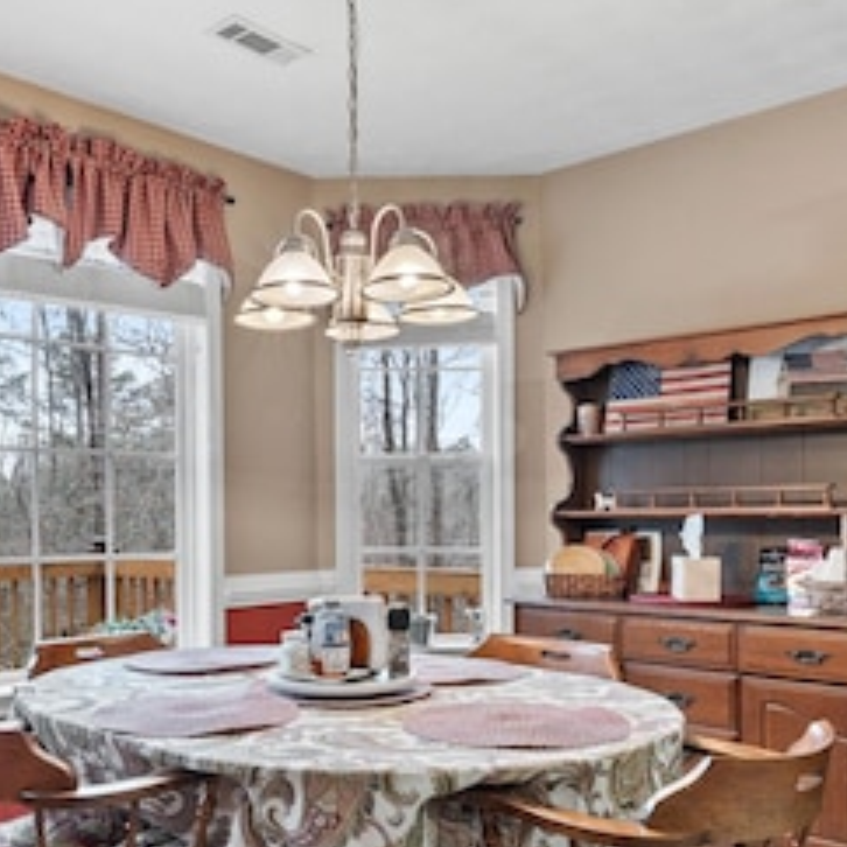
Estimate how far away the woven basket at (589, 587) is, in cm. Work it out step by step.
Endpoints: (543, 585), (626, 585)
Real size: about 31.0 cm
Apparent size = 626 - 543 = 83 px
Focal length: about 970 px
Depth = focal length * real size / apparent size = 970 * 31.0 / 83 = 362.3 cm
